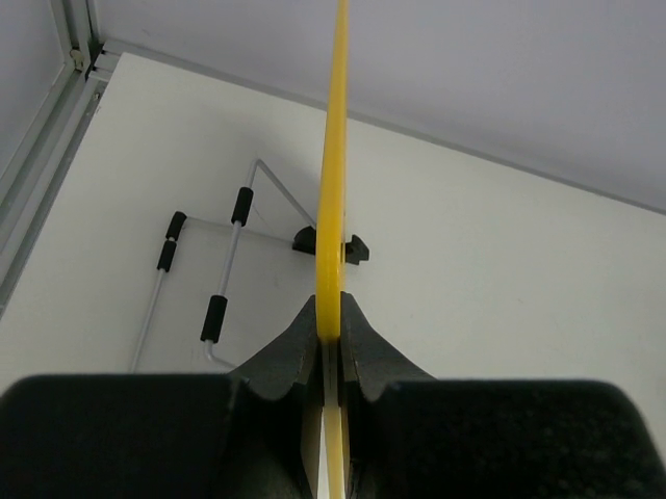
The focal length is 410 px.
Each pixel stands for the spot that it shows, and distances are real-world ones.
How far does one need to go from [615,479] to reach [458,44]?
1.690 ft

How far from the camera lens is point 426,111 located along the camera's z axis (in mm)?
544

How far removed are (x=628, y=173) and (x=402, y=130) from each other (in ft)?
1.23

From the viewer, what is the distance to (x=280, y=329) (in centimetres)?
35.3

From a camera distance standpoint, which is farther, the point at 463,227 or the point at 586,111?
the point at 586,111

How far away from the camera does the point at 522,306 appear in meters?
0.46

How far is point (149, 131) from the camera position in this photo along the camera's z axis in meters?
0.41

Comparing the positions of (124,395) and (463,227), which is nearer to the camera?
(124,395)

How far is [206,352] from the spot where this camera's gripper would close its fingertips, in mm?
207

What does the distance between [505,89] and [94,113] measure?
478 millimetres

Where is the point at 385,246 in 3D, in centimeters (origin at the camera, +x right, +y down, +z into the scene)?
(5.3, -1.0, 43.2)

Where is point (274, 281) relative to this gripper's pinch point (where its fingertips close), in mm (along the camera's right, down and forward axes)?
(-54, 6, 223)

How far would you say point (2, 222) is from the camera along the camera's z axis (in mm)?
332

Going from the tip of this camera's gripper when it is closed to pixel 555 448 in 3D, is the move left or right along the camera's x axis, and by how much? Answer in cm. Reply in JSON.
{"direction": "right", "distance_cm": 1.8}

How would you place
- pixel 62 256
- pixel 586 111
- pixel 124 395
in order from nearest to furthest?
pixel 124 395 < pixel 62 256 < pixel 586 111

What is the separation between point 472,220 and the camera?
0.49 meters

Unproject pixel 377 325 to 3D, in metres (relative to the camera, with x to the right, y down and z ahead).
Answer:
(0.039, 0.066, 0.385)

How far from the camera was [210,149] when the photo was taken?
42.2 cm

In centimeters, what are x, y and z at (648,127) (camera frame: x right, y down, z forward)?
(42.7, -17.5, 55.0)

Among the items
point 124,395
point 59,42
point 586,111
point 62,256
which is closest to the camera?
point 124,395

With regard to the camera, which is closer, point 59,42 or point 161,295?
point 161,295

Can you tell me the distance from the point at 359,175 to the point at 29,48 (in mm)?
361

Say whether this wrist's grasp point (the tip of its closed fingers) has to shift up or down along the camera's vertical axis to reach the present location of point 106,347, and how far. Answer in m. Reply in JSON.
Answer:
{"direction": "down", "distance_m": 0.052}

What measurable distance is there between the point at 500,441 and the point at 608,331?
554mm

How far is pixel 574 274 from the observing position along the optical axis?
510 mm

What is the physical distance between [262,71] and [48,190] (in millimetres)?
278

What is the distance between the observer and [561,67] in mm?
478
